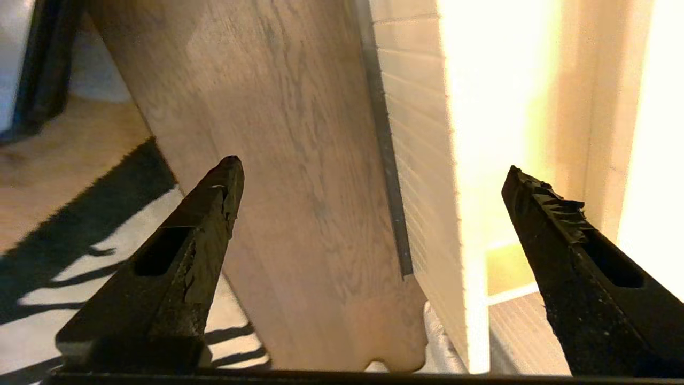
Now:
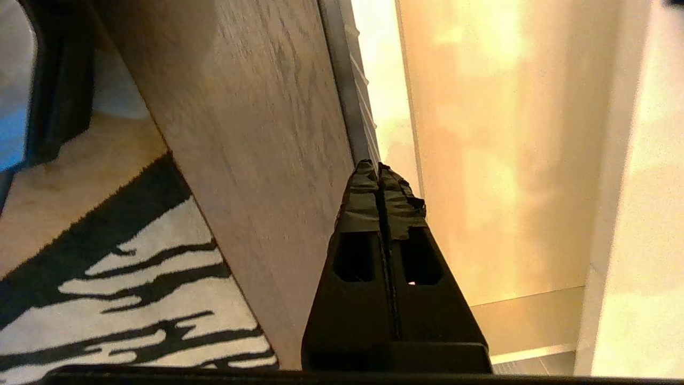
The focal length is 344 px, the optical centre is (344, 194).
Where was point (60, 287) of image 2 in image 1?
[23, 299]
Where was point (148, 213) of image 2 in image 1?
[128, 206]
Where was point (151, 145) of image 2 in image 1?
[132, 130]
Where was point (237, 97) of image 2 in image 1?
[225, 76]
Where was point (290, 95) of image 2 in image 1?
[280, 74]
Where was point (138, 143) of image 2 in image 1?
[118, 129]
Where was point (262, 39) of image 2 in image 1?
[251, 17]
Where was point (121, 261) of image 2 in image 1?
[97, 262]
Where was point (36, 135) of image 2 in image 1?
[26, 95]
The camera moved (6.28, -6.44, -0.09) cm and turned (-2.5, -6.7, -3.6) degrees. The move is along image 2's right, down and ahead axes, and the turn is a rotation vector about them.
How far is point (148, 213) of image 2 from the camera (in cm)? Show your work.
Same point in image 1: (128, 206)
Lens distortion: small
With the camera's turn undone = (128, 206) rotated by (2.5, 6.7, 3.6) degrees = (181, 179)
Disparity in y = 179 − 213 = -34 px
Pixels from centre = 179 − 194 = -15 px
Depth = (focal length × move down − pixels from centre × move ahead) ÷ disparity = (344 × (-6.44) − (-15) × (-0.09)) ÷ (-34) = (-2215.36 − 1.35) ÷ (-34) = -2216.71 ÷ (-34) = 65.2 cm
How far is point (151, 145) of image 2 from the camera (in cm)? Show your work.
Same point in image 1: (132, 130)
Lens distortion: small
With the camera's turn undone = (132, 130) rotated by (2.5, 6.7, 3.6) degrees = (187, 107)
Disparity in y = 107 − 145 = -38 px
Pixels from centre = 107 − 194 = -87 px
Depth = (focal length × move down − pixels from centre × move ahead) ÷ disparity = (344 × (-6.44) − (-87) × (-0.09)) ÷ (-38) = (-2215.36 − 7.83) ÷ (-38) = -2223.19 ÷ (-38) = 58.5 cm
